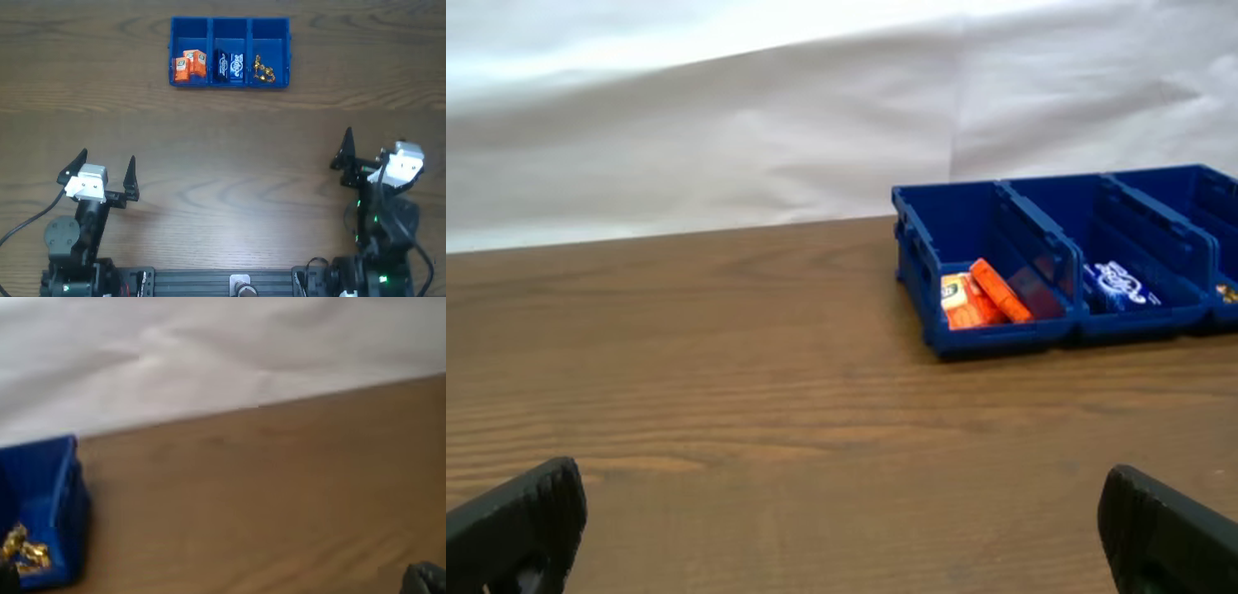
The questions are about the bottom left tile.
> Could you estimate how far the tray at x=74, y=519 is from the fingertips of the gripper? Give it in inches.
I estimate 13.8 in.
